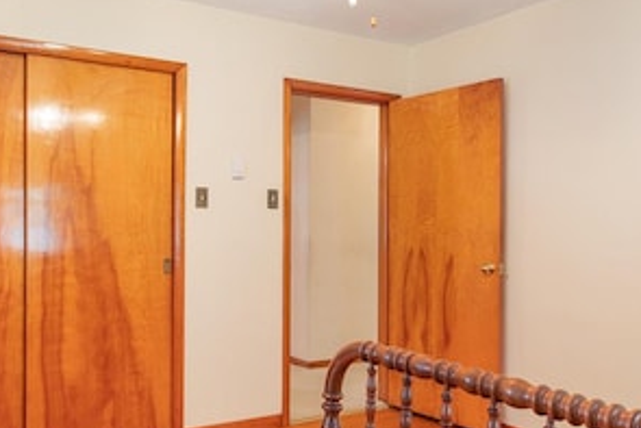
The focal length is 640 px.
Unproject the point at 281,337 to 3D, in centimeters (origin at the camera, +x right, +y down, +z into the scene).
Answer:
(-23, 71, 365)

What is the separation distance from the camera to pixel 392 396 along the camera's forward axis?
4253mm

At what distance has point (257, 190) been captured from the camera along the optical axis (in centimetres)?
356

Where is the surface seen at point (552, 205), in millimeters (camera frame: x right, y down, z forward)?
(1161, -40, 3415)

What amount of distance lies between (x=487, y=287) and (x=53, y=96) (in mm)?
2447

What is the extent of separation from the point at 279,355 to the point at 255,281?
0.46 m

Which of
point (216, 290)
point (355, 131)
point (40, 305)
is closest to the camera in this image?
point (40, 305)

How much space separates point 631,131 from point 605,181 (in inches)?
9.9

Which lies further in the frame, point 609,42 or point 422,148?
point 422,148

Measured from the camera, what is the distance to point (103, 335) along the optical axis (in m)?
3.07

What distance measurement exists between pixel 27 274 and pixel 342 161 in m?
2.99

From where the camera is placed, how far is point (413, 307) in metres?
3.96

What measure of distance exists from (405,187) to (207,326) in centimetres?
151

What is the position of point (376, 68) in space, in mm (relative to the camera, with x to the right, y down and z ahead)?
(334, -903, 4087)

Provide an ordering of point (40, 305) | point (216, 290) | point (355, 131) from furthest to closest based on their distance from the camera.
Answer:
1. point (355, 131)
2. point (216, 290)
3. point (40, 305)

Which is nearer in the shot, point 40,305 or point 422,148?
point 40,305

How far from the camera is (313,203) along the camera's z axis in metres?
5.24

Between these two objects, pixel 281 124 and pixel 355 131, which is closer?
pixel 281 124

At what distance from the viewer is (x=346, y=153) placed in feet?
17.6

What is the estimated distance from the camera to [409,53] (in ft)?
13.9

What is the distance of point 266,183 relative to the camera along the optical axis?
3600 mm

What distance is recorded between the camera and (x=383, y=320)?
4.18 meters

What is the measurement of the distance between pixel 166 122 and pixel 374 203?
8.17ft
